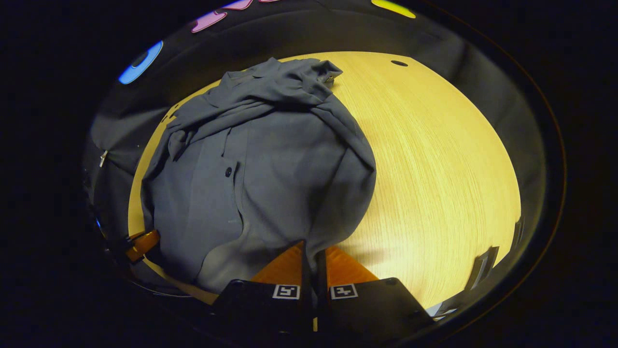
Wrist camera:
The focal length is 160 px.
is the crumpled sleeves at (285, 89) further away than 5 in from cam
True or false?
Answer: True.
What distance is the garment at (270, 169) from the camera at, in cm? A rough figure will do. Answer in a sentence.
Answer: From the viewpoint of this photo, the garment at (270, 169) is 17 cm away.
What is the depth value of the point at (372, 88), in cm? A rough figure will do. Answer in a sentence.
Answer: The camera is separated from the point at (372, 88) by 23 cm.
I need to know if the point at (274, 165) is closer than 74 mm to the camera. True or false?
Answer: False.
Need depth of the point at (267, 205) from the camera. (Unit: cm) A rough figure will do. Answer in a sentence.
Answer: The distance between the lens and the point at (267, 205) is 15 cm.
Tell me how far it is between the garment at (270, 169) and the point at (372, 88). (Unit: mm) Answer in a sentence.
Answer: The segment joining the garment at (270, 169) and the point at (372, 88) has a length of 248 mm.
